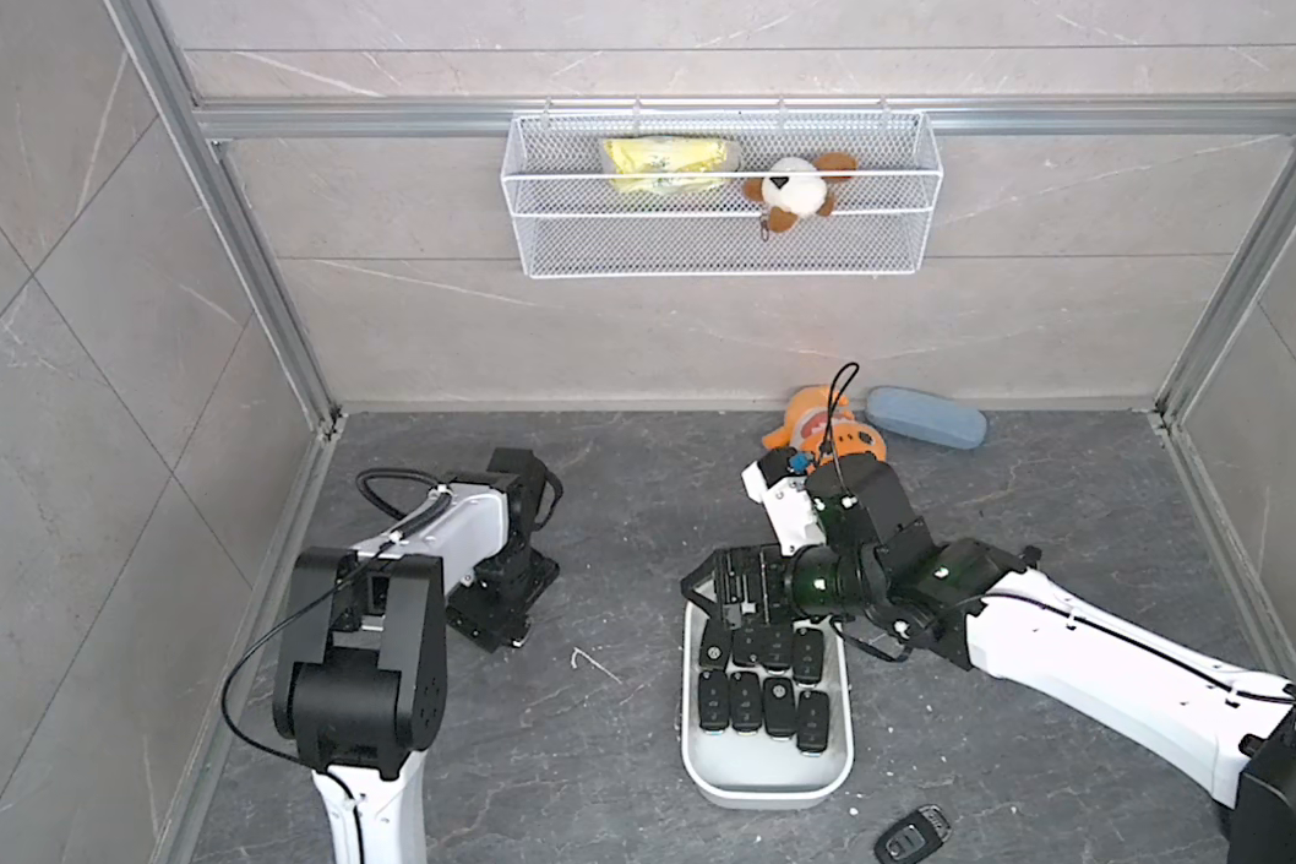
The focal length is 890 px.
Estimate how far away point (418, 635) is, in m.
0.564
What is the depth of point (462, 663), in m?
0.988
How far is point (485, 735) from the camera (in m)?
0.937
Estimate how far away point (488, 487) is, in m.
0.765
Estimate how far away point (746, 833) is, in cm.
87.3
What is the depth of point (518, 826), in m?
0.870
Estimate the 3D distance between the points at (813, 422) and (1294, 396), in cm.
55.5
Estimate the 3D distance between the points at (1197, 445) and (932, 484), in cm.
41.6
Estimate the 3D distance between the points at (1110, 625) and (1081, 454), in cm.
70.1
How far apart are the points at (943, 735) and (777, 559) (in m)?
0.343
